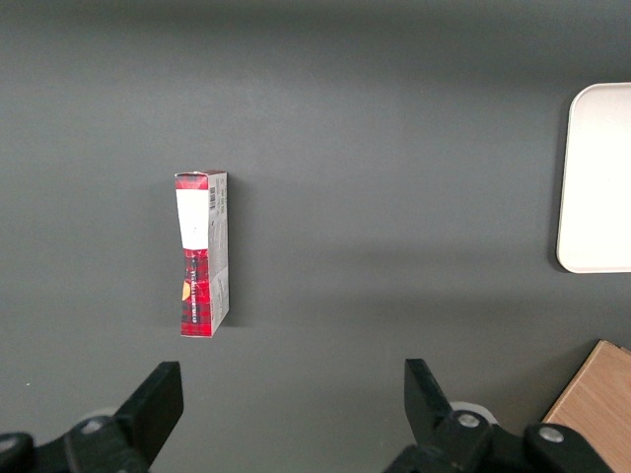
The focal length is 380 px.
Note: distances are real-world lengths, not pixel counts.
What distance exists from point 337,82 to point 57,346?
0.565 meters

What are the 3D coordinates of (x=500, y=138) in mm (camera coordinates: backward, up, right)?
(-525, 142, 251)

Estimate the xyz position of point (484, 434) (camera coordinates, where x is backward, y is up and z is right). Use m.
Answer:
(-0.093, -0.047, 0.041)

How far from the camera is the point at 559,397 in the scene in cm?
59.5

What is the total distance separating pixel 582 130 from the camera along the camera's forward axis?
1.711 ft

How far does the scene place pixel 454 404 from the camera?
595 millimetres

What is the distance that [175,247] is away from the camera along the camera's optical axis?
1.801ft

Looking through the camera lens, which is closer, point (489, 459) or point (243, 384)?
point (489, 459)

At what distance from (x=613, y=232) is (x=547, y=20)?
30.9 centimetres

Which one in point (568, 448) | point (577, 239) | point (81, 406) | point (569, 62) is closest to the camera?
point (568, 448)

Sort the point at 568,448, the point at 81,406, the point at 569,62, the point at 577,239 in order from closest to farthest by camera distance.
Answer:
the point at 568,448, the point at 569,62, the point at 577,239, the point at 81,406

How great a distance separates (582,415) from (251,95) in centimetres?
65.3

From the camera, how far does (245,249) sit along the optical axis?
55.2 centimetres

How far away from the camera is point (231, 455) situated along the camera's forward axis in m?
0.613

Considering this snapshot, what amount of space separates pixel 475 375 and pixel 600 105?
42.4 centimetres

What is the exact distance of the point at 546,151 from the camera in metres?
0.530

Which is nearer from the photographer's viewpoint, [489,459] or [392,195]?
[489,459]

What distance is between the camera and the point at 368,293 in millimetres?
564

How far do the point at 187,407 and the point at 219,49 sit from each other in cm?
53.2

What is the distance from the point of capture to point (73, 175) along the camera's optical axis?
1.730 ft

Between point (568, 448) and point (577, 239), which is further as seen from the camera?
point (577, 239)

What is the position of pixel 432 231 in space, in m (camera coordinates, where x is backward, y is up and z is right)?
(-0.547, 0.015, 0.163)

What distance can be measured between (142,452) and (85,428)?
2.2cm
